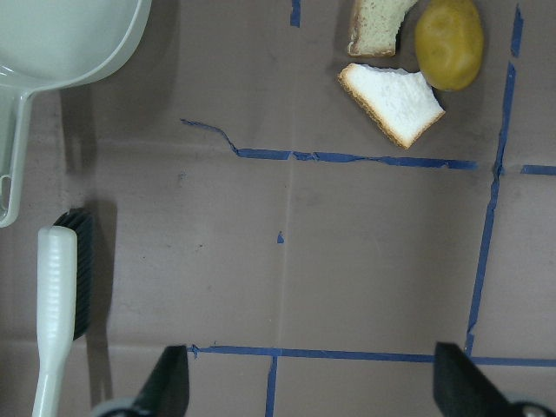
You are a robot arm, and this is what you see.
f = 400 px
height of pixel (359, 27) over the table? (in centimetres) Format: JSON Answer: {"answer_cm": 1.6}
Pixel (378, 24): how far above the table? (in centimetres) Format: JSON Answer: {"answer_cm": 1.8}
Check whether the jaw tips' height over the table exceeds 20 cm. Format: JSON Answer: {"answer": true}
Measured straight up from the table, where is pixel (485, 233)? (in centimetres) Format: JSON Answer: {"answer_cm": 0.0}
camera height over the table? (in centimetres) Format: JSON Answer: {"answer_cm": 45.5}
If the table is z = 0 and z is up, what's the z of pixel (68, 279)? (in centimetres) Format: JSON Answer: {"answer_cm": 5.8}
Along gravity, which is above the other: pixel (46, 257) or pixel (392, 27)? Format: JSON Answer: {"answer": "pixel (46, 257)"}
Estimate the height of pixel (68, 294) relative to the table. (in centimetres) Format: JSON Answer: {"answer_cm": 5.7}
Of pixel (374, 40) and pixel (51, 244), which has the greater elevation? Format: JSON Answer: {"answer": "pixel (51, 244)"}
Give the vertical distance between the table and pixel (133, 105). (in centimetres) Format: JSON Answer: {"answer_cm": 0.0}
